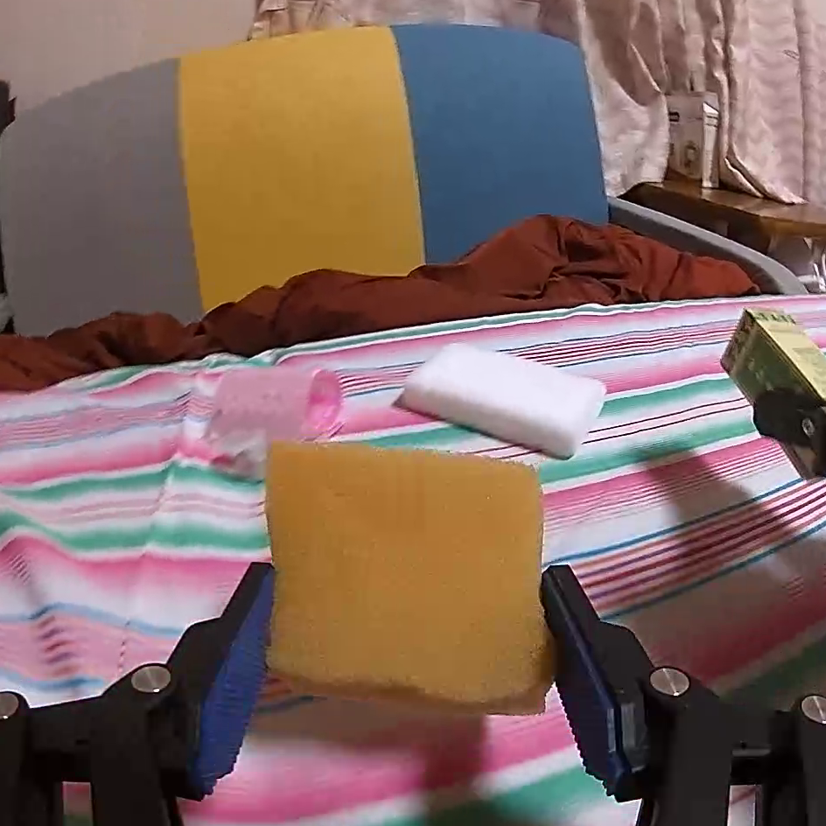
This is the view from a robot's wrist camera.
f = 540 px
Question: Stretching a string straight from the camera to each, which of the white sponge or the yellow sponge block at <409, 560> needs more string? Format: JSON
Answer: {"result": "the white sponge"}

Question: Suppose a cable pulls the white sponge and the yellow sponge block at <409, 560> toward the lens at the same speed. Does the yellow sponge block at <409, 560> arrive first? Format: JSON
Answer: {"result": "yes"}

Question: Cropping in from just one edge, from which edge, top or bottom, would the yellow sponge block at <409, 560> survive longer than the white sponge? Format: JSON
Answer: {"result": "top"}

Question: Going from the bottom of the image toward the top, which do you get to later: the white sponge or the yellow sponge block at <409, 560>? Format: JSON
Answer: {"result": "the white sponge"}

